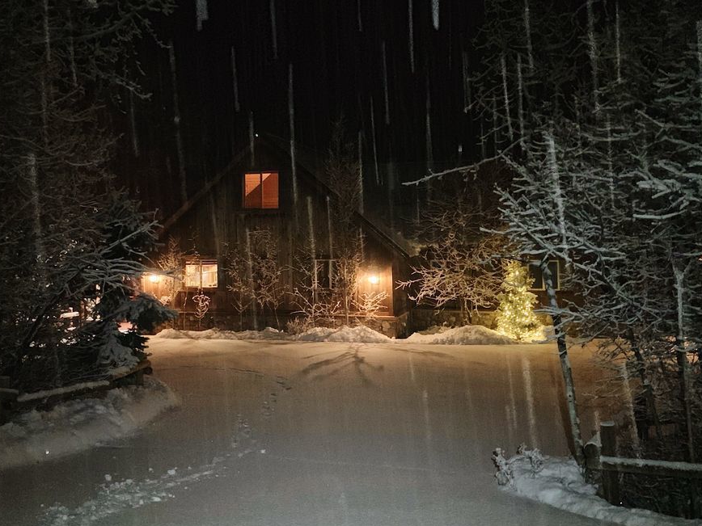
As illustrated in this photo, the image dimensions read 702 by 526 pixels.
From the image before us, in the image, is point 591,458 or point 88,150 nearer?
point 591,458

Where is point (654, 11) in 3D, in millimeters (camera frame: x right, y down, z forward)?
(4084, -3390, 10752)

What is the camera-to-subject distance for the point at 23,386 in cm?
1358

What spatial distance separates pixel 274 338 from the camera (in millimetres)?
29182

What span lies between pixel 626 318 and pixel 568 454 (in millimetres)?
2793

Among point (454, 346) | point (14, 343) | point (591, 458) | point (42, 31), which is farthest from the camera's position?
point (454, 346)

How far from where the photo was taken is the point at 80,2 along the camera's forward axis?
11.8 meters

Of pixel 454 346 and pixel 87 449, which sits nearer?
pixel 87 449

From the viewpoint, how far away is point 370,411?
15328mm

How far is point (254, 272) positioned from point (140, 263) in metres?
16.7

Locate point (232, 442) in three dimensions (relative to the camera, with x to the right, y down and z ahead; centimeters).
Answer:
(-185, 278, 1249)

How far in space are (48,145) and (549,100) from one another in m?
8.16

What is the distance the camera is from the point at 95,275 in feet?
47.9

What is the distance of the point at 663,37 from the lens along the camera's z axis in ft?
33.6

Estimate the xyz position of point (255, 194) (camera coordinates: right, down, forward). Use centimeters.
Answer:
(-400, -287, 3300)

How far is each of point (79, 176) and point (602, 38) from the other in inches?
387

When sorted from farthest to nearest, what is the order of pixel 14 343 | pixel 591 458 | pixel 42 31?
pixel 14 343 → pixel 42 31 → pixel 591 458

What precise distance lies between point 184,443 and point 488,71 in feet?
23.5

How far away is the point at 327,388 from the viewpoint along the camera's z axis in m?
18.3

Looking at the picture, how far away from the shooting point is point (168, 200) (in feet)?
191

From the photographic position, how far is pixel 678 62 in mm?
9743

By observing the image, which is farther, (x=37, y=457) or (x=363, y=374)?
(x=363, y=374)

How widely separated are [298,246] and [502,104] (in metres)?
21.0
